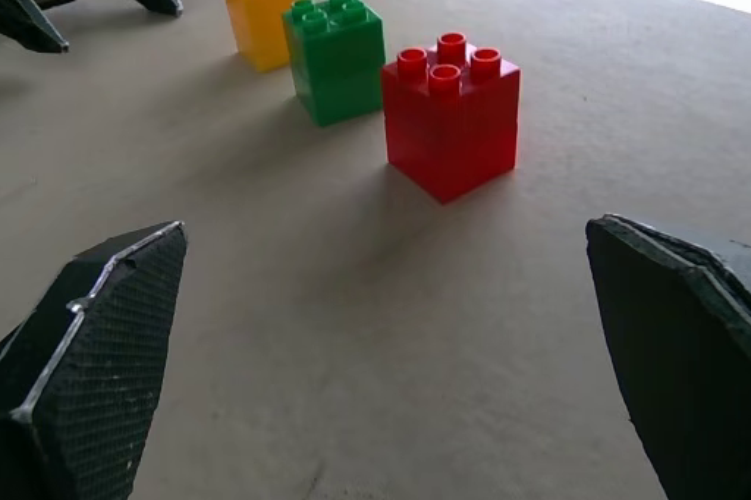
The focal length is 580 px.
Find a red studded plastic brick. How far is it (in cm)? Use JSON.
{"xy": [451, 93], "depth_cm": 16.5}
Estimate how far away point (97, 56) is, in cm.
30.8
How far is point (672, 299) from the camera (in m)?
0.073
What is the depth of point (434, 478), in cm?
11.7
